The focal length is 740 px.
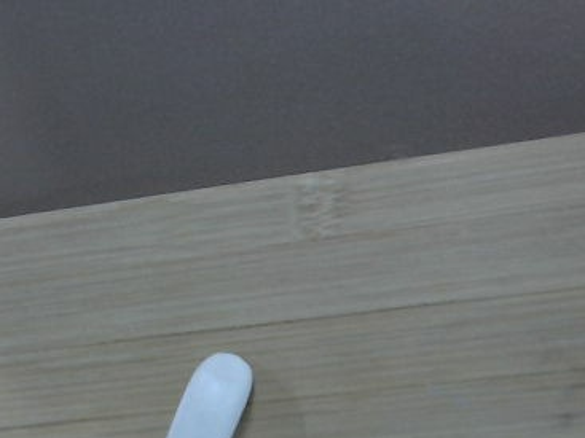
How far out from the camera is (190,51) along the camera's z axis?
0.23 meters

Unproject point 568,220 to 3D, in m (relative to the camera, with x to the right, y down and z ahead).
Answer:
(0.076, 0.001, 0.204)

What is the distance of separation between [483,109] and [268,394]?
0.11m

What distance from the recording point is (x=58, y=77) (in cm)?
23.9

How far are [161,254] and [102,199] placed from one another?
3.3 centimetres

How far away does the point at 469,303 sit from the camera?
8.13 inches

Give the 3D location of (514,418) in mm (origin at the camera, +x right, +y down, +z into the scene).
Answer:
(62, 56, 204)

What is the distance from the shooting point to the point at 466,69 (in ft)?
0.73

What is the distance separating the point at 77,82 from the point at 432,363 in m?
0.14

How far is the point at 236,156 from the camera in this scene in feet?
0.76

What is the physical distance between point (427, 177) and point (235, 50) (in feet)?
0.24

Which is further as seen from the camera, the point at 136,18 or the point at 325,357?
the point at 136,18

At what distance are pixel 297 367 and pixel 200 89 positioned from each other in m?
0.09

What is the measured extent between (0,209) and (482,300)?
154 millimetres

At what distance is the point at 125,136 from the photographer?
0.774ft

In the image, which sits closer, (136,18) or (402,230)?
(402,230)

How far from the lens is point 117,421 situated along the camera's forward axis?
21.9cm

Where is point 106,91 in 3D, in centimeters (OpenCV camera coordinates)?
(-5.9, -4.0, 23.7)

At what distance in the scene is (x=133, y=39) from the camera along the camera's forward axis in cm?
23.7

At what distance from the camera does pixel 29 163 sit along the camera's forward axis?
24.0 centimetres

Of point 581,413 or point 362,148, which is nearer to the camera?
point 581,413
